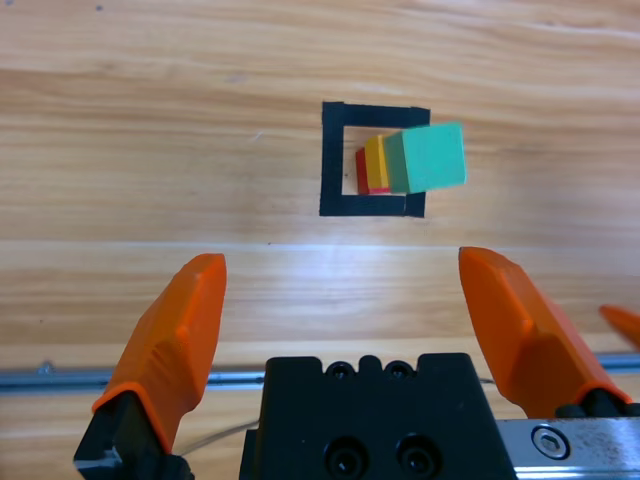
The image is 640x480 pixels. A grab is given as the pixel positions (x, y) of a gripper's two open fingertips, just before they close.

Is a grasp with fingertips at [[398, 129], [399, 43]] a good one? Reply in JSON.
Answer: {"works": false, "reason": "finger_hits_object"}

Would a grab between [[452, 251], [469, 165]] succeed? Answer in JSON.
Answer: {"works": false, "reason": "slips"}

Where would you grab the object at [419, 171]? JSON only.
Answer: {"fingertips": [[413, 206], [431, 118]]}

